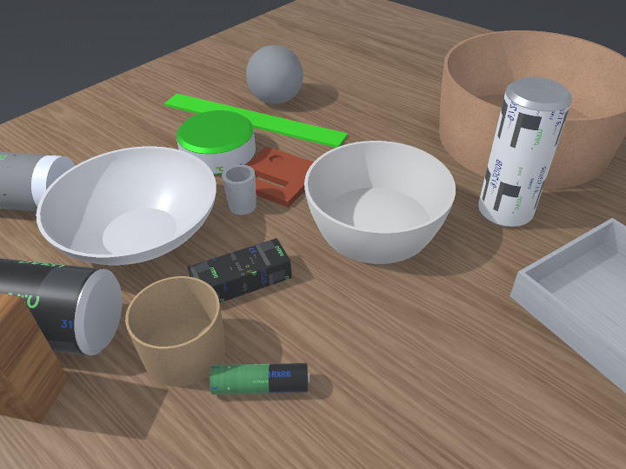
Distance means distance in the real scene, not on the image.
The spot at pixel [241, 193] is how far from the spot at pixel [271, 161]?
approximately 4 inches
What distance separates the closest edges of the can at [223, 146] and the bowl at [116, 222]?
approximately 1 inch
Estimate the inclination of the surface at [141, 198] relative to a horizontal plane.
approximately 36°
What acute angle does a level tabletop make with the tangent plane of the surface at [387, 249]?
approximately 74°
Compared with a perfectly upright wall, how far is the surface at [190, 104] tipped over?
approximately 89°
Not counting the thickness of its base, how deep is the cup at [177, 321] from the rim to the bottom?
approximately 2 inches
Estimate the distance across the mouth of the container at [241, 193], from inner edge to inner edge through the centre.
approximately 1 inch
